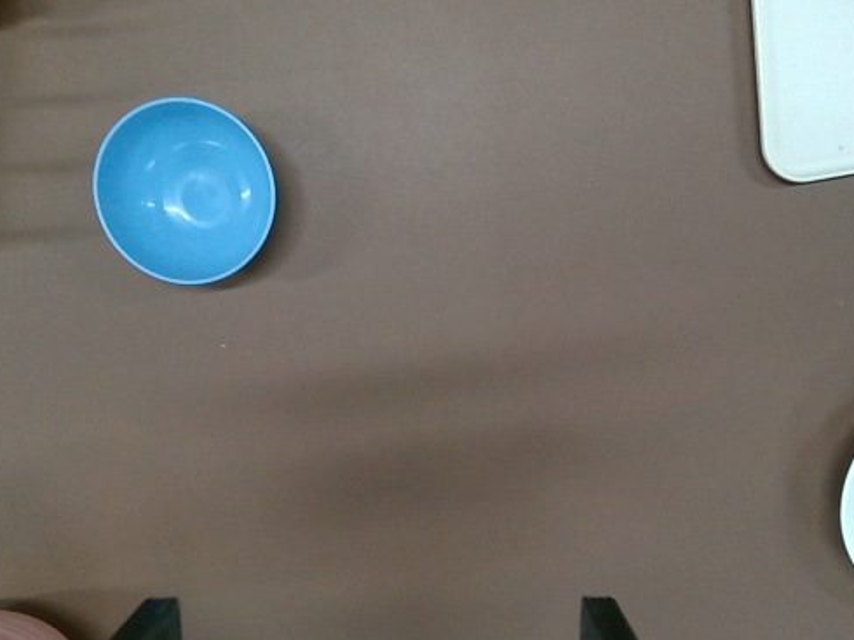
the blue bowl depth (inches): 21.2
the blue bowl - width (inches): 5.2
